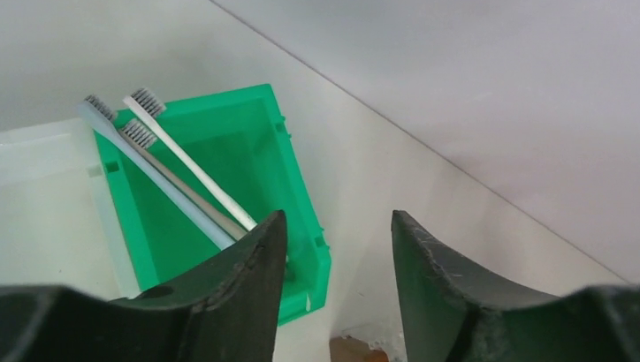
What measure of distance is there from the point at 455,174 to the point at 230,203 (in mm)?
263

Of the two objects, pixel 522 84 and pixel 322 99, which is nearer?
pixel 522 84

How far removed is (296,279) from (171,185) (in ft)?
0.41

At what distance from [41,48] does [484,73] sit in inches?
13.79

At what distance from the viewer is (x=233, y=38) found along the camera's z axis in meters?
0.36

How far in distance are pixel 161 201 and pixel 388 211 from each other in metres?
0.21

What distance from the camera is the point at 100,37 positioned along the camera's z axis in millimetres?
326

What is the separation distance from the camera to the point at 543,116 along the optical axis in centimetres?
29.6

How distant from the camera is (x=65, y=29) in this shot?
12.52 inches

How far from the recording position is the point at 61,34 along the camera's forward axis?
1.038ft

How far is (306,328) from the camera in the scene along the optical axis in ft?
1.11

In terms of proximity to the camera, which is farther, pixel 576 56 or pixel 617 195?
pixel 617 195

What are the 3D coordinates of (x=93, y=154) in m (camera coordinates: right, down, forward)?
(-0.137, -0.016, 0.237)

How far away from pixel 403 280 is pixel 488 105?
10.22 inches

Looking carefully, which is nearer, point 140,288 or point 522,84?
point 140,288

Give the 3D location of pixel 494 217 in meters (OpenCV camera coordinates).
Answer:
(0.205, 0.043, 0.433)

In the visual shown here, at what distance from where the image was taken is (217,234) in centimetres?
28.8

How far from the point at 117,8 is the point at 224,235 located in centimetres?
22.1

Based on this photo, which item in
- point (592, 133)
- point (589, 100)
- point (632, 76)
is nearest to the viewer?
point (632, 76)

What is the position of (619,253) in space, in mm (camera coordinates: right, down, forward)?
(357, 87, 429)

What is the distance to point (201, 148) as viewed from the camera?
336 millimetres

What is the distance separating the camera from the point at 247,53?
1.206 ft

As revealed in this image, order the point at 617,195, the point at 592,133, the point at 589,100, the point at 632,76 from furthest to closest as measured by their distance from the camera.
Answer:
the point at 617,195 → the point at 592,133 → the point at 589,100 → the point at 632,76
